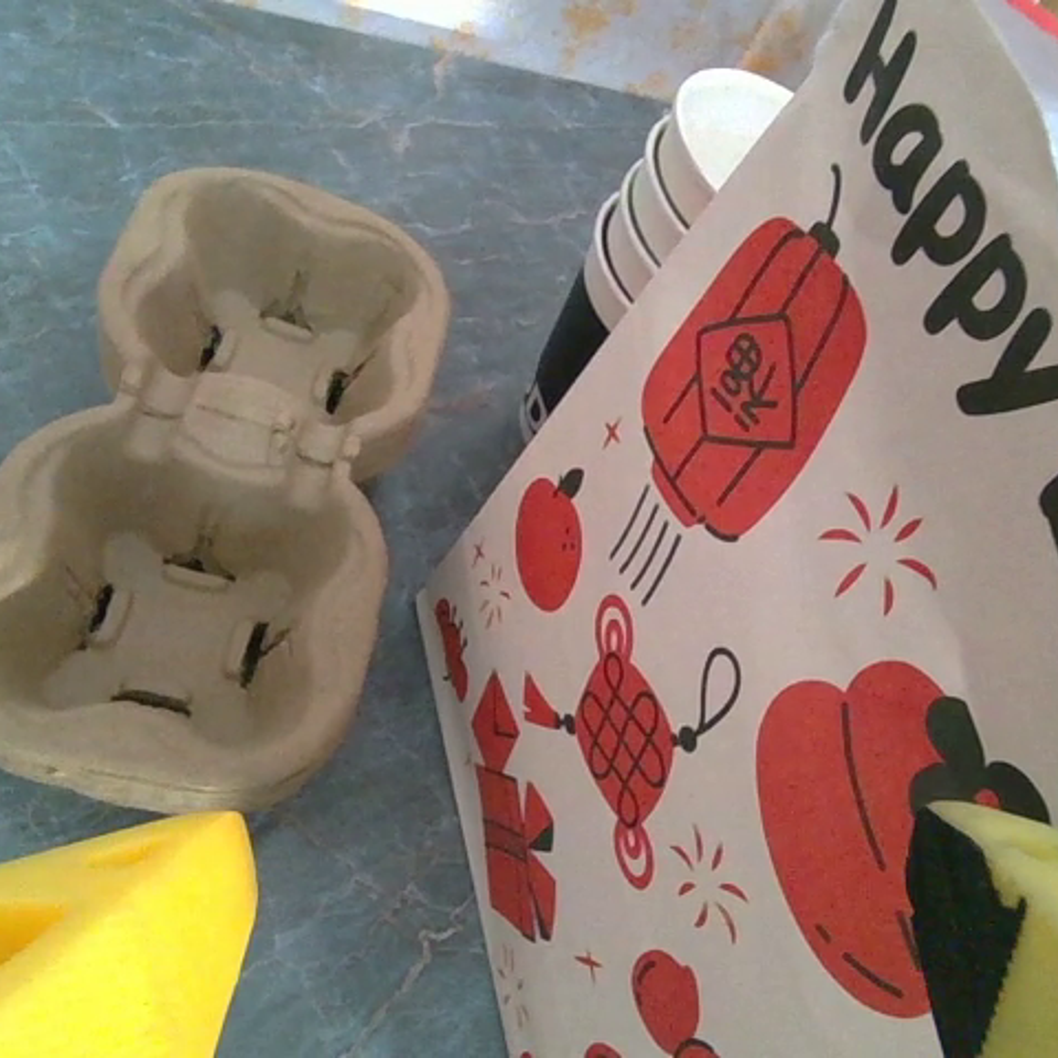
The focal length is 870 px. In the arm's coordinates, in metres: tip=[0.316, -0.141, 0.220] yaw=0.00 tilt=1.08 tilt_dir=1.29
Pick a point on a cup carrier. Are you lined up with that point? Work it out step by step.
Cup carrier: at (179, 583)
Going straight down, the gripper lands at: (267, 989)
Gap right in the picture ≈ -0.050 m
Gap up in the picture ≈ 0.109 m
Picture right, in the arm's axes = (cos(yaw), sin(yaw)) = (cos(0.00), sin(0.00)) = (1.000, 0.000)
Picture up, in the arm's axes = (-sin(yaw), cos(yaw)) = (0.000, 1.000)
Move = gap right × picture right + gap up × picture up = -0.050 × (1.000, 0.000) + 0.109 × (0.000, 1.000) = (-0.050, 0.109) m
Target = tip + move = (0.316, -0.141) + (-0.050, 0.109) = (0.266, -0.032) m
Length of the move = √((-0.050)² + 0.109²) = 0.120 m
Lined up (within 0.02 m)? 0.120 ≥ 0.02, so no
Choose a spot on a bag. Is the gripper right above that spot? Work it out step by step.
Bag: at (909, 552)
Going straight down, the gripper lands at: (267, 989)
Gap right in the picture ≈ 0.056 m
Gap up in the picture ≈ 0.048 m
Picture right, in the arm's axes = (cos(yaw), sin(yaw)) = (cos(0.00), sin(0.00)) = (1.000, 0.000)
Picture up, in the arm's axes = (-sin(yaw), cos(yaw)) = (0.000, 1.000)
Move = gap right × picture right + gap up × picture up = 0.056 × (1.000, 0.000) + 0.048 × (0.000, 1.000) = (0.056, 0.048) m
Target = tip + move = (0.316, -0.141) + (0.056, 0.048) = (0.372, -0.093) m
Length of the move = √(0.056² + 0.048²) = 0.074 m
Lined up (within 0.02 m)? 0.074 ≥ 0.02, so no
